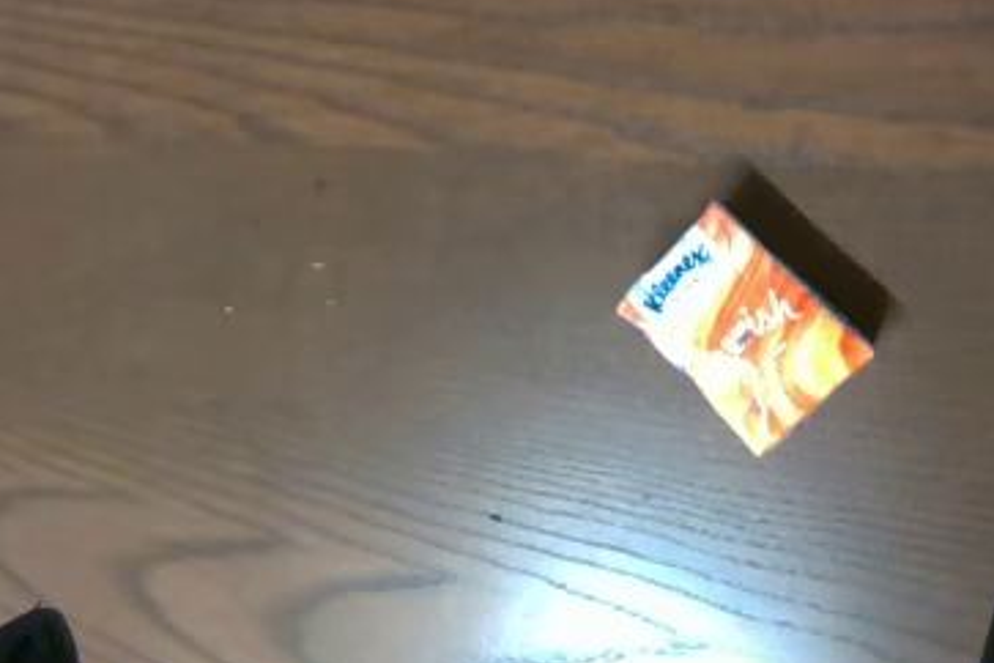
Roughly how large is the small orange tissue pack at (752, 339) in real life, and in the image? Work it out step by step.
True size: about 6.8 cm
Opposite edges: (669, 256), (817, 403)
Apparent size = sqrt((817 - 669)^2 + (403 - 256)^2) = 209 px
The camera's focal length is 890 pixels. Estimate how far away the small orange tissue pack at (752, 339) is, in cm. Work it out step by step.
Depth = focal length * true size / apparent size = 890 * 6.8 / 209 = 29.0 cm
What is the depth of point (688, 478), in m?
0.338
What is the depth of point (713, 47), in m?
0.323
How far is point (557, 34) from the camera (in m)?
0.345
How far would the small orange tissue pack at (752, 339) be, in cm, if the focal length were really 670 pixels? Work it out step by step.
Depth = focal length * true size / apparent size = 670 * 6.8 / 209 = 21.8 cm
